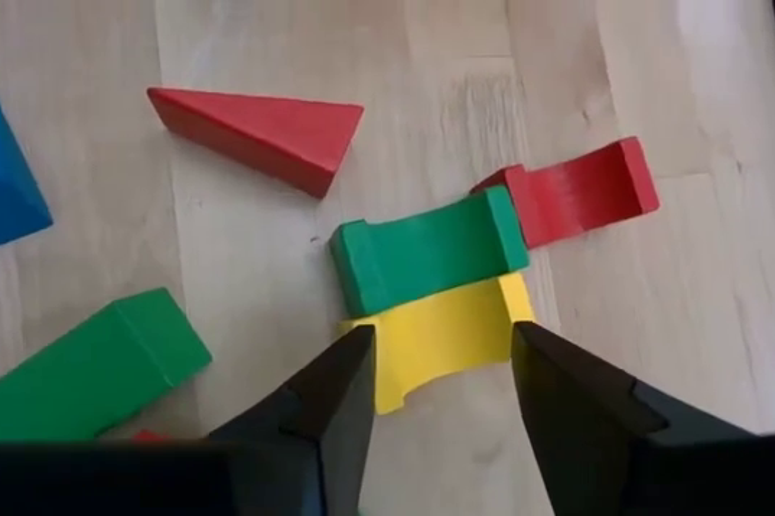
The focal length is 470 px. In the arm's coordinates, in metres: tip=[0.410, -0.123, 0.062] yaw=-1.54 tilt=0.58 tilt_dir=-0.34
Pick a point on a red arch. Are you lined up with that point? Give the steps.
Red arch: pixel (576, 193)
Where the gripper would land: (397, 342)
Gap right in the image ≈ 0.075 m
Gap up in the image ≈ 0.059 m
Image right, in the arm's axes = (cos(yaw), sin(yaw)) = (cos(-1.54), sin(-1.54)) = (0.031, -1.000)
Image up, in the arm's axes = (-sin(yaw), cos(yaw)) = (1.000, 0.031)
Move = gap right * image right + gap up * image up = 0.075 * (0.031, -1.000) + 0.059 * (1.000, 0.031) = (0.061, -0.073) m
Goal = tip + move = (0.410, -0.123) + (0.061, -0.073) = (0.471, -0.196) m
Length of the move = sqrt(0.061^2 + (-0.073)^2) = 0.095 m
Lined up (within 0.02 m)? 0.095 >= 0.02, so no
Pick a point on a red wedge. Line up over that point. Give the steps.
Red wedge: pixel (263, 133)
Where the gripper would land: (397, 342)
Gap right in the image ≈ -0.044 m
Gap up in the image ≈ 0.062 m
Image right, in the arm's axes = (cos(yaw), sin(yaw)) = (cos(-1.54), sin(-1.54)) = (0.031, -1.000)
Image up, in the arm's axes = (-sin(yaw), cos(yaw)) = (1.000, 0.031)
Move = gap right * image right + gap up * image up = -0.044 * (0.031, -1.000) + 0.062 * (1.000, 0.031) = (0.061, 0.046) m
Goal = tip + move = (0.410, -0.123) + (0.061, 0.046) = (0.471, -0.077) m
Length of the move = sqrt(0.061^2 + 0.046^2) = 0.076 m
Lined up before the move (within 0.02 m)? 0.076 >= 0.02, so no
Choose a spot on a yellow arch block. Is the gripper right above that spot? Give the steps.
Yellow arch block: pixel (435, 346)
Where the gripper would land: (397, 342)
Gap right in the image ≈ 0.015 m
Gap up in the image ≈ -0.001 m
Image right, in the arm's axes = (cos(yaw), sin(yaw)) = (cos(-1.54), sin(-1.54)) = (0.031, -1.000)
Image up, in the arm's axes = (-sin(yaw), cos(yaw)) = (1.000, 0.031)
Move = gap right * image right + gap up * image up = 0.015 * (0.031, -1.000) + (-0.001) * (1.000, 0.031) = (-0.001, -0.015) m
Goal = tip + move = (0.410, -0.123) + (-0.001, -0.015) = (0.409, -0.138) m
Length of the move = sqrt((-0.001)^2 + (-0.015)^2) = 0.015 m
Lined up (within 0.02 m)? 0.015 < 0.02, so yes
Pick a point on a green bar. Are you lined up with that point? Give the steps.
Green bar: pixel (84, 365)
Where the gripper would land: (397, 342)
Gap right in the image ≈ -0.091 m
Gap up in the image ≈ -0.007 m
Image right, in the arm's axes = (cos(yaw), sin(yaw)) = (cos(-1.54), sin(-1.54)) = (0.031, -1.000)
Image up, in the arm's axes = (-sin(yaw), cos(yaw)) = (1.000, 0.031)
Move = gap right * image right + gap up * image up = -0.091 * (0.031, -1.000) + (-0.007) * (1.000, 0.031) = (-0.010, 0.091) m
Goal = tip + move = (0.410, -0.123) + (-0.010, 0.091) = (0.400, -0.032) m
Length of the move = sqrt((-0.010)^2 + 0.091^2) = 0.092 m
Lined up (within 0.02 m)? 0.092 >= 0.02, so no
